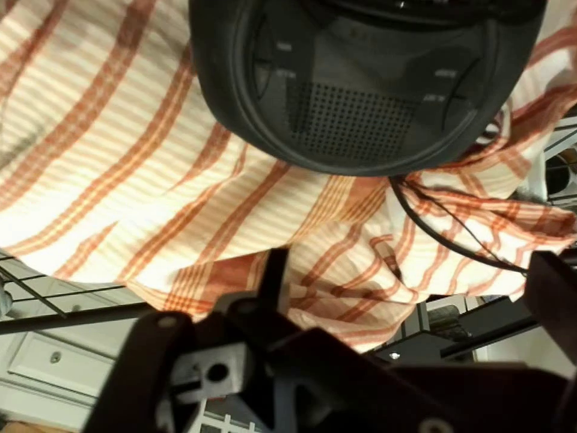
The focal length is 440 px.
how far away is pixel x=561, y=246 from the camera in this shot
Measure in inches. That's 10.7 inches.
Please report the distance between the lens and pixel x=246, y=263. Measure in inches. Roughly 10.6 inches from the viewpoint.
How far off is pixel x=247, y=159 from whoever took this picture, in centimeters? 23.5 centimeters or so.
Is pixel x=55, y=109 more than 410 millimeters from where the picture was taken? No.
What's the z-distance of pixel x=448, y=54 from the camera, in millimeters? Depth: 161 millimeters.
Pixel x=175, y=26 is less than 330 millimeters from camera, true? Yes.
